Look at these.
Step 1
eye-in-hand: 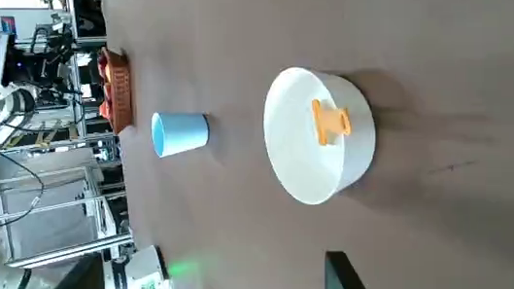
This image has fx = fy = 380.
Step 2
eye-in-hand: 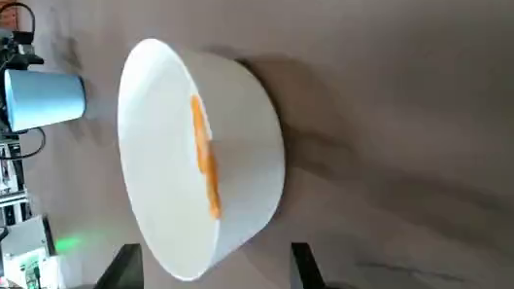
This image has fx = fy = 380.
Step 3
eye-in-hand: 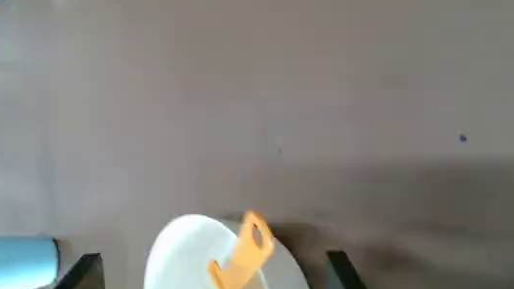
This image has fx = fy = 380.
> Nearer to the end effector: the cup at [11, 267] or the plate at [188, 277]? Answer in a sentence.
The fingertips lie closer to one of the plate at [188, 277] and the cup at [11, 267]: the plate.
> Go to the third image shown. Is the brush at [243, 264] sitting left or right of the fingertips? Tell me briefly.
Measured against the claw, the brush at [243, 264] lies right.
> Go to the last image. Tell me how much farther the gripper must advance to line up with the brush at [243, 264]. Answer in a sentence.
Ignoring sideways offset, the brush at [243, 264] is ahead of the fingertips along the tool axis by 1.7 inches.
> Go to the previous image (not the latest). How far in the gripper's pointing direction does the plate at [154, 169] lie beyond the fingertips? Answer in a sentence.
The along-axis distance from the fingertips to the plate at [154, 169] works out to 3.1 inches.
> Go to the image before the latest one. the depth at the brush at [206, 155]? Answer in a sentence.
Relative to the camera, the brush at [206, 155] sits at a depth of 5.4 inches.
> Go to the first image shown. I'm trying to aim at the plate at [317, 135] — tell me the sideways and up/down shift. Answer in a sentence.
For a straight-on approach to the plate at [317, 135], shift the end effector 3.2 inches right and 0.8 inches up.
